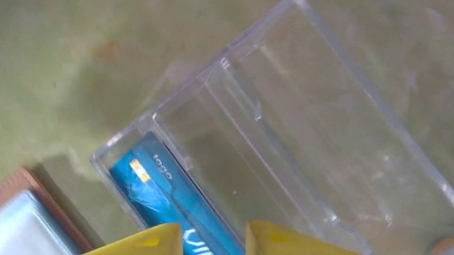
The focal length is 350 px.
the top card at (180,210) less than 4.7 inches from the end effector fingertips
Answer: yes
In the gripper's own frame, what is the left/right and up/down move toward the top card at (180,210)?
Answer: 0.5 inches left and 1.2 inches down
